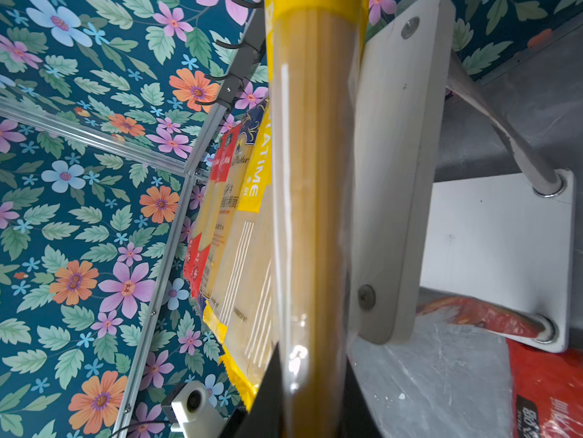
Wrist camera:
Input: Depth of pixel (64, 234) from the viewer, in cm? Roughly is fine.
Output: 70 centimeters
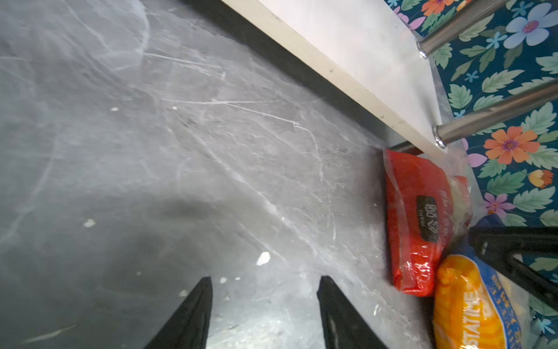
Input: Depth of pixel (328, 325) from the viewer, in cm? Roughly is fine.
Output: 8 centimeters
